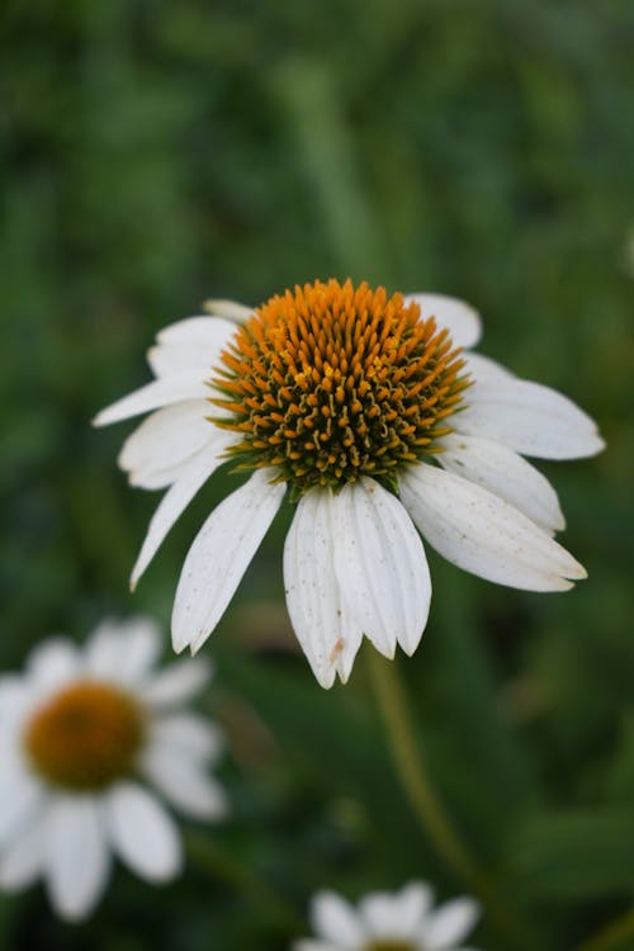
What is the depth value of the white flower @ (350, 459)? Round it. about 23 cm
How much distance separates the camera from the white petal @ (317, 590)? Round it. about 22 cm
Depth estimate for the blurred white petal @ (76, 856), please. Round it. about 31 cm
Is it the spiky disc floret @ (337, 384) or the spot at pixel (592, 594) that's farther from the camera? the spot at pixel (592, 594)
Distance of the white flower @ (350, 459) relative to the white petal @ (317, 590)? Round it. about 2 cm
How much distance separates the camera from the spot at pixel (462, 785)? Round it. about 32 cm
